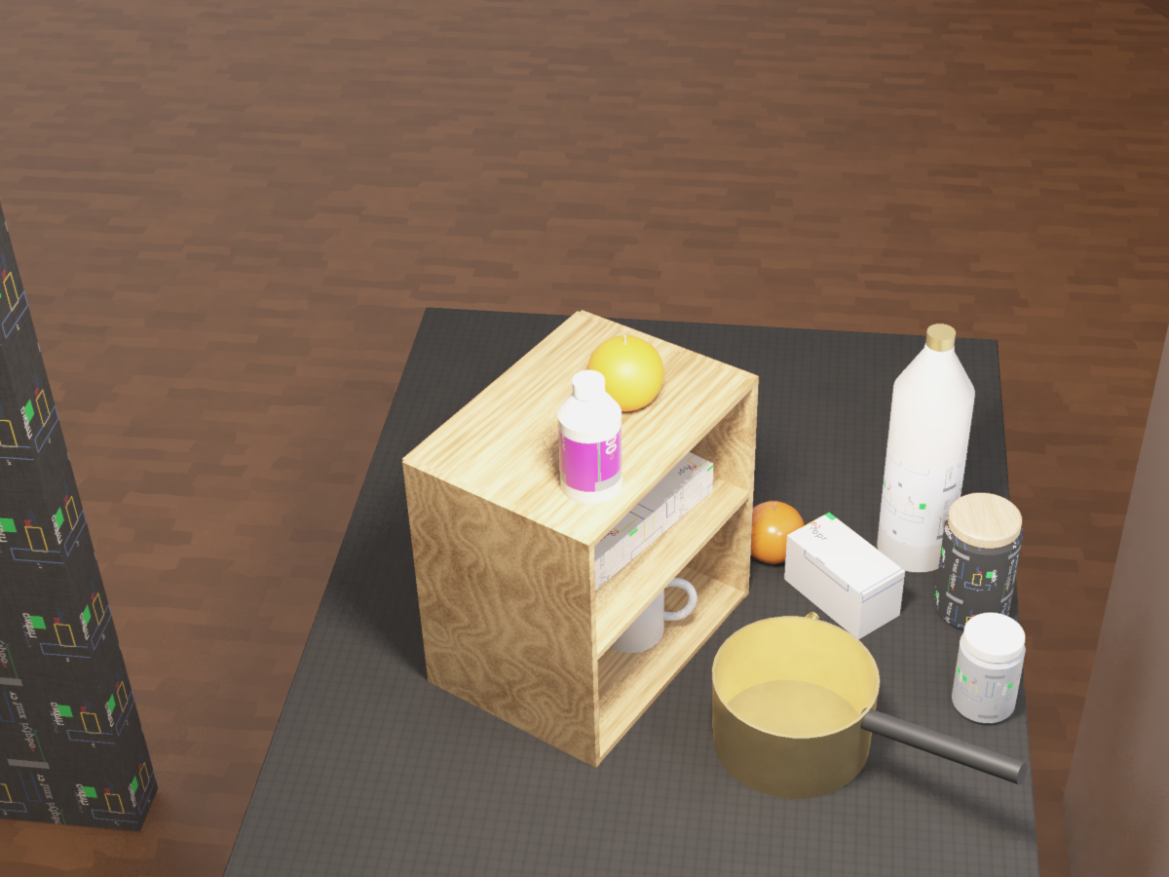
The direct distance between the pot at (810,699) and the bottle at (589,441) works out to 0.45 m.
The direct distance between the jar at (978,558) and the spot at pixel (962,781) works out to 0.24 m.
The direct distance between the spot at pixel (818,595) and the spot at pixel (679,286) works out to 2.27 m.
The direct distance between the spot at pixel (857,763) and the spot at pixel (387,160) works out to 3.20 m.
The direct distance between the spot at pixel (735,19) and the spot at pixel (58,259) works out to 2.16 m.
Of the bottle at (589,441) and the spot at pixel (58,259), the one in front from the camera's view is the bottle at (589,441).
